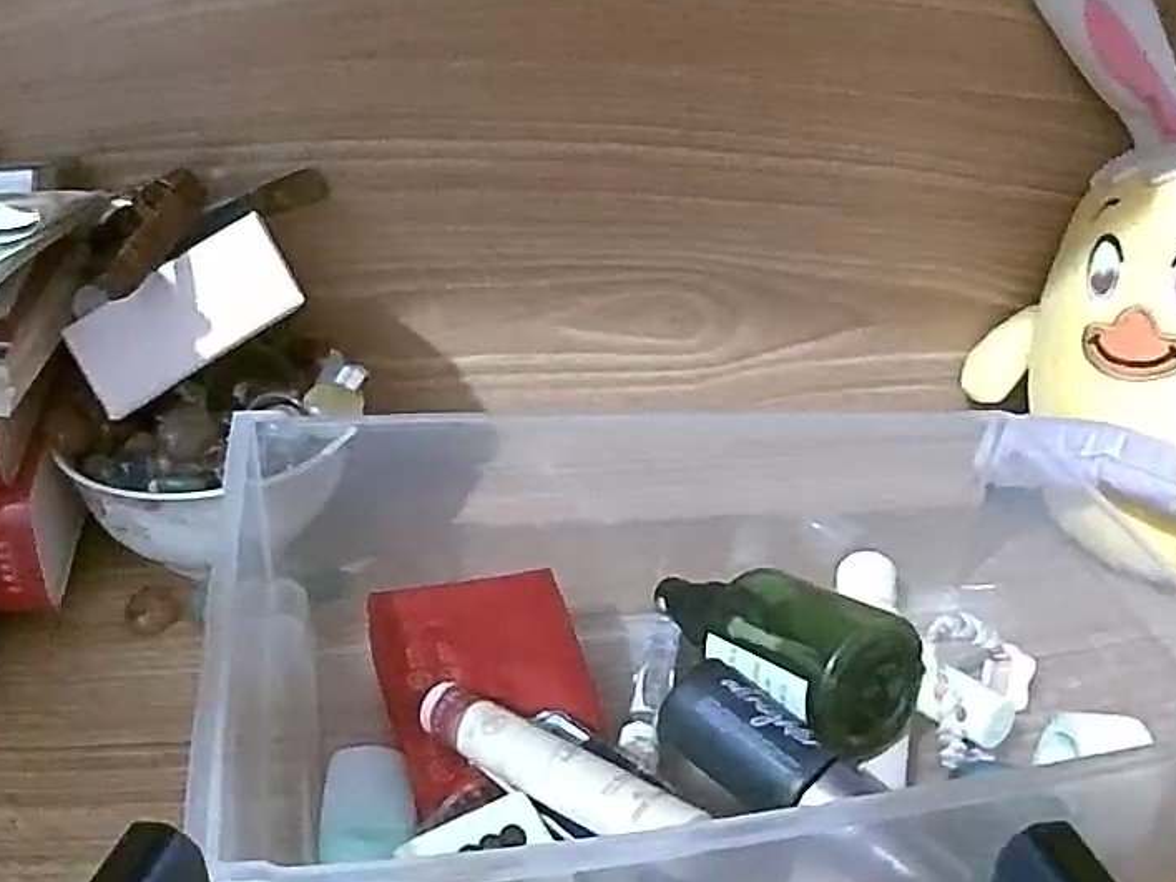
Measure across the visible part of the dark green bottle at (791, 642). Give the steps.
Physical size ≈ 3.3 cm
Endpoints: (759, 686), (830, 590)
Apparent size = sqrt((830 - 759)^2 + (686 - 590)^2) = 119 px
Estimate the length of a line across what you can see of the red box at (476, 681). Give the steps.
Physical size ≈ 5.7 cm
Endpoints: (386, 710), (581, 649)
Apparent size = sqrt((581 - 386)^2 + (710 - 649)^2) = 204 px
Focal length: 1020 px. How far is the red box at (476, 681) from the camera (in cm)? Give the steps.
Depth = focal length * physical size / apparent size = 1020 * 5.7 / 204 = 28.5 cm
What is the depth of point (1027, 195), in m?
0.416
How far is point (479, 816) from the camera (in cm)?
22.2
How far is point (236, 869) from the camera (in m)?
0.153
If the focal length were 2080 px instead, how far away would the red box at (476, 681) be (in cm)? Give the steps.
Depth = focal length * physical size / apparent size = 2080 * 5.7 / 204 = 58.1 cm
